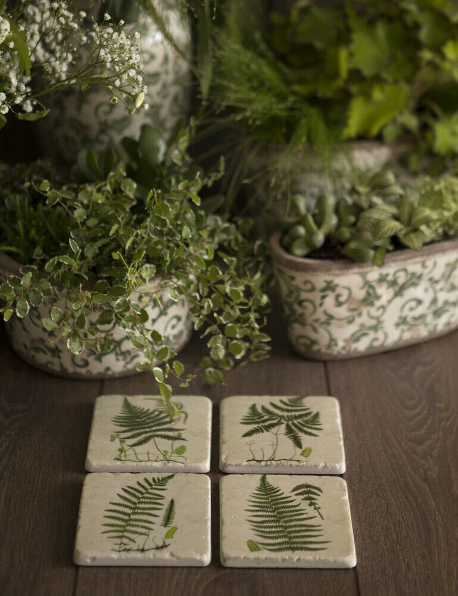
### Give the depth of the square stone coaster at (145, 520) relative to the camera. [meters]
0.883

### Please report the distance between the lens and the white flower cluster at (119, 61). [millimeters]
888

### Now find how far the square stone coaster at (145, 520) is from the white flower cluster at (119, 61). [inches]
14.8

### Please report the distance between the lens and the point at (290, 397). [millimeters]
1014

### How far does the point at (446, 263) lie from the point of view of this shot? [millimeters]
1056

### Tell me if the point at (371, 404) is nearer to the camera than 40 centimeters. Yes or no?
No

